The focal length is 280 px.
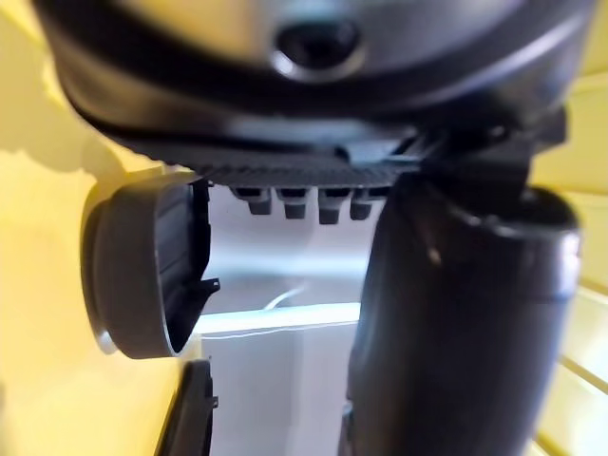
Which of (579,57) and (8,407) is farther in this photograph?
(8,407)

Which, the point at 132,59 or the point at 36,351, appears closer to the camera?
the point at 132,59

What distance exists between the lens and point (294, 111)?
0.048 m

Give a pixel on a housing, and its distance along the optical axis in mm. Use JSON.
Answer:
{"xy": [142, 265], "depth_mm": 174}

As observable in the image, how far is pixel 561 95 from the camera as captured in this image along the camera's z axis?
4.9cm

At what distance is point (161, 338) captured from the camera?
0.186 metres

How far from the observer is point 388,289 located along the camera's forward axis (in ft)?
0.199

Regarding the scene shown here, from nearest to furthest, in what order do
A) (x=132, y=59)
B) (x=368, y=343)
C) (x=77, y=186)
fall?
(x=132, y=59)
(x=368, y=343)
(x=77, y=186)

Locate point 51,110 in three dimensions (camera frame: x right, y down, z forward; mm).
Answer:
(-147, -74, 156)

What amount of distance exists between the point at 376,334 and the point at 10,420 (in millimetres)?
182

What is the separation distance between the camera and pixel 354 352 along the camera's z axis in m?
0.075

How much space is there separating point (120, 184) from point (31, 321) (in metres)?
0.119

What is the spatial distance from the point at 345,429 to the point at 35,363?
6.55 inches

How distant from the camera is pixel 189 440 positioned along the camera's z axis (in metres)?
0.343

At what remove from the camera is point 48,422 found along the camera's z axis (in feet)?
0.503

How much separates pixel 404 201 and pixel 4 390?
0.191 metres

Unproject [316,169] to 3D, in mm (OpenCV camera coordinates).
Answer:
(0, -16, 63)

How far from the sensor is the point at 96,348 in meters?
0.191
